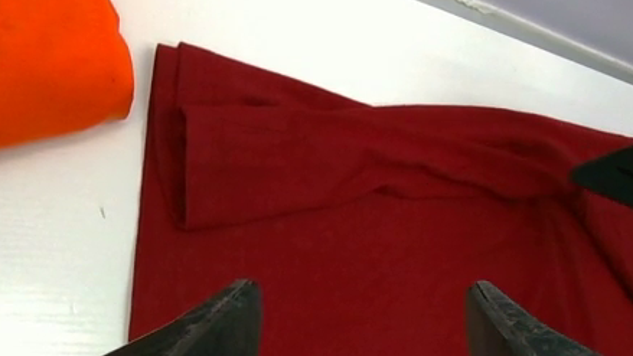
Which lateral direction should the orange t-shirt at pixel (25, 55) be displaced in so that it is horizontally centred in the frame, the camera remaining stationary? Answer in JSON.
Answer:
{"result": "right"}
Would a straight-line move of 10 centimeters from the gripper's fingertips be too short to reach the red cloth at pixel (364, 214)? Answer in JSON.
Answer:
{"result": true}
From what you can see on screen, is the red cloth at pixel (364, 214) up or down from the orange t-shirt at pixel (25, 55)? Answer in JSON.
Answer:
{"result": "down"}
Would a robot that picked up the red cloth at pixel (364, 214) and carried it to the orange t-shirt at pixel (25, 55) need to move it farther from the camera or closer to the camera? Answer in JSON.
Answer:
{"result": "closer"}
